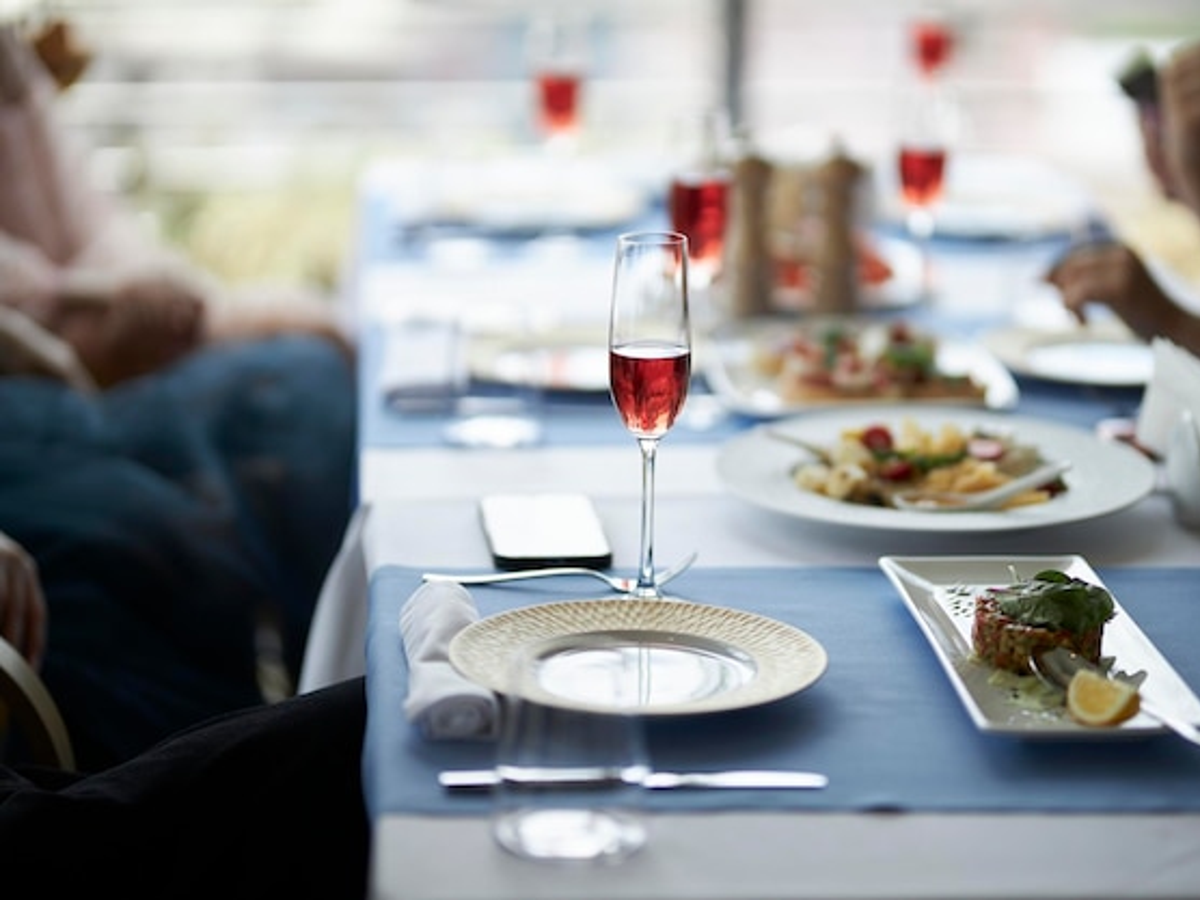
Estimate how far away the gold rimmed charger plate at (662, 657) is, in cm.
188.6
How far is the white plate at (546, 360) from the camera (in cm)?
259.6
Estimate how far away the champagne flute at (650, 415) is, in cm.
199.4
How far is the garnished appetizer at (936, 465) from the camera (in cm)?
222.8
